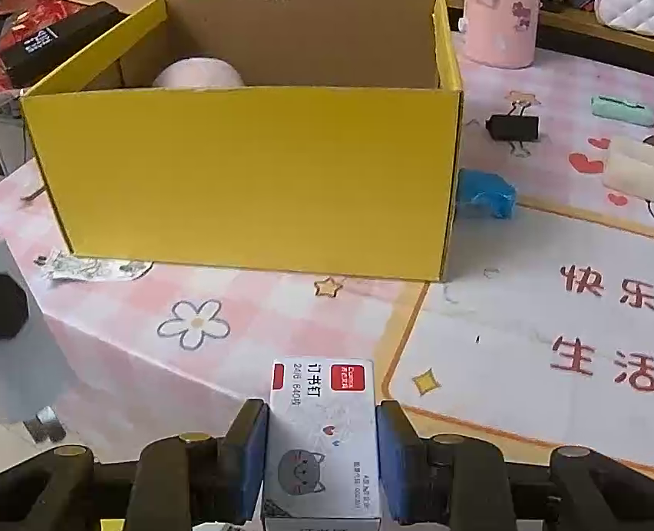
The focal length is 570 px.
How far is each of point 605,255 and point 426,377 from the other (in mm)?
166

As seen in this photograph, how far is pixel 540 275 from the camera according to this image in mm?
340

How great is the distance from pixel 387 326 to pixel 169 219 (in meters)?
0.142

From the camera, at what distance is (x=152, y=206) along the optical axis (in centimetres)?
32.7

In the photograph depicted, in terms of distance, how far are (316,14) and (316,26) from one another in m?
0.010

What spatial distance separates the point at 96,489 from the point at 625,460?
9.74 inches

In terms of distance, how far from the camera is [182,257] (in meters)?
0.351

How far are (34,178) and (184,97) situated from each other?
0.255 metres

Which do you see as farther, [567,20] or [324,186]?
[567,20]

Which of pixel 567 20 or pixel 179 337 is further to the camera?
pixel 567 20

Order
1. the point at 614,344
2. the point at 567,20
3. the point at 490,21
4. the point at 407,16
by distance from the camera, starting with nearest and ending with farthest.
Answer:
the point at 614,344
the point at 407,16
the point at 490,21
the point at 567,20

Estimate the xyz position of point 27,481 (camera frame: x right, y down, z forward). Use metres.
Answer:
(-0.047, 0.034, 0.076)

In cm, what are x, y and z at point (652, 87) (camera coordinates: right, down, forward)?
(39.1, -21.6, 58.5)

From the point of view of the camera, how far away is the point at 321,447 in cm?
12.0

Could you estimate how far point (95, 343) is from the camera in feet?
1.029

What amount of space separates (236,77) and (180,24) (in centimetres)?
10.0

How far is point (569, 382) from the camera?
0.910ft

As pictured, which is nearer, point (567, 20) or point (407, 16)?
point (407, 16)

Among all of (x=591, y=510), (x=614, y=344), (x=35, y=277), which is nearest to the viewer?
(x=591, y=510)

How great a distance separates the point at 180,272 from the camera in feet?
1.155

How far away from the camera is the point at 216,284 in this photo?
1.124 feet

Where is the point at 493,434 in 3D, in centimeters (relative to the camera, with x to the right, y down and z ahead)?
(8.0, 8.0, 25.7)

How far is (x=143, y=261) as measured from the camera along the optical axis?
1.177 ft
